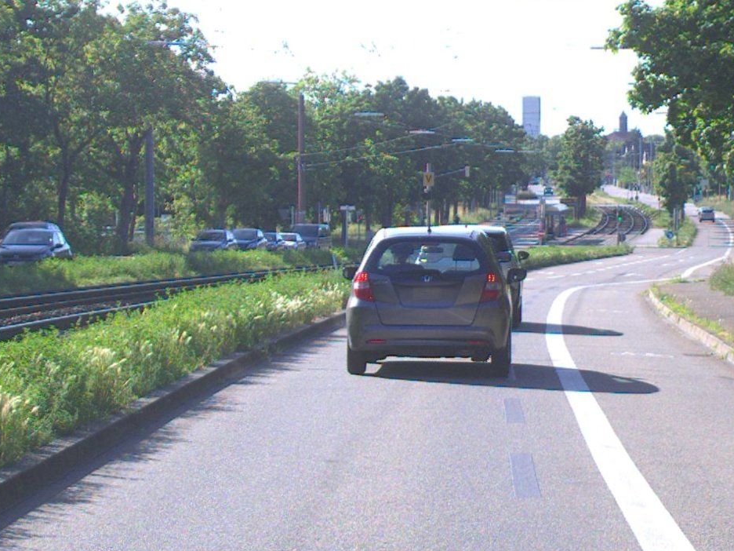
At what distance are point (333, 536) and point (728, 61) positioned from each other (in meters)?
29.7

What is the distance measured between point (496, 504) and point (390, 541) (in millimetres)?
1896

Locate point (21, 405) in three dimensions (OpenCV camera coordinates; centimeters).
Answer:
(-195, 73, 1527)

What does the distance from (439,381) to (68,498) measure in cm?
1144

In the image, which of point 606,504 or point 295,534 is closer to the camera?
point 295,534

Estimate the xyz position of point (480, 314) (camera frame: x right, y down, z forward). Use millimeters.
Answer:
(1114, 381, 26417)

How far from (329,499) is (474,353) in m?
12.3

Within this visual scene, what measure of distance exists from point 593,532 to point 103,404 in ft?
18.0

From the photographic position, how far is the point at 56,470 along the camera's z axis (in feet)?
49.9

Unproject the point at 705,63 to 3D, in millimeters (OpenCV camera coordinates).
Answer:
(5297, -3302, 41947)

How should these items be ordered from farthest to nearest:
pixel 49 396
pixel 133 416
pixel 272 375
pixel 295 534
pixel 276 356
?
pixel 276 356, pixel 272 375, pixel 133 416, pixel 49 396, pixel 295 534

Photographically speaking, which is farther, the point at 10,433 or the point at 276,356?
the point at 276,356

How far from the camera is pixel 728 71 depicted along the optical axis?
4176cm

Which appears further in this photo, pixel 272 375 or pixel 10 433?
pixel 272 375

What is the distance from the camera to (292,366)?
28.2 metres

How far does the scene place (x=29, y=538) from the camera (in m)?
12.9

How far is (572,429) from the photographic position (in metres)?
20.2

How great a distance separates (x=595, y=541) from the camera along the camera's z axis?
12820mm

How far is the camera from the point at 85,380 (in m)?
17.9

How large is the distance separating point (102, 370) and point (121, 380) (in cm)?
97

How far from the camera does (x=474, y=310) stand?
1037 inches

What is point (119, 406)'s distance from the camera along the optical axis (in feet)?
61.9

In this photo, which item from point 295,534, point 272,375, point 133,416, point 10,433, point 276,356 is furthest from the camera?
point 276,356
